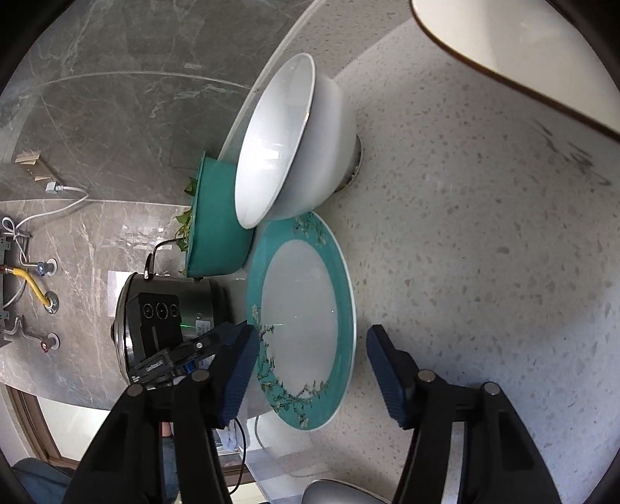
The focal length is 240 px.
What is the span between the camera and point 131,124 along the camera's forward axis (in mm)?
215

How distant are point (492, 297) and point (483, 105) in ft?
0.28

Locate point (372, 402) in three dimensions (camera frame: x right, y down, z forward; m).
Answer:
(0.036, 0.079, 0.121)

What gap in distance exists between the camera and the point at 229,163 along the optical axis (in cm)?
33.4

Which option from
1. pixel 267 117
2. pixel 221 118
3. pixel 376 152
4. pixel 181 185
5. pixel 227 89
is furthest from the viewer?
pixel 181 185

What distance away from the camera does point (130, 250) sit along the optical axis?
1.603 ft

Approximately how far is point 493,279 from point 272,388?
0.21 meters

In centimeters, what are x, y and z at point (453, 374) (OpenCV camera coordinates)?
(6.2, 4.6, 8.2)

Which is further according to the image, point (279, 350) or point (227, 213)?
point (227, 213)

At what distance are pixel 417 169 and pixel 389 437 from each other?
5.75 inches

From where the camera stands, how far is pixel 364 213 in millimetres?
137

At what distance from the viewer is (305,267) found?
0.18 meters

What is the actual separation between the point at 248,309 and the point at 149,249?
44.6 cm

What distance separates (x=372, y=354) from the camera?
102mm

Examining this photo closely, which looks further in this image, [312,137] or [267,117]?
[267,117]

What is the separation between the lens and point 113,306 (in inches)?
17.76

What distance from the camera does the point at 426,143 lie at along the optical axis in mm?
97
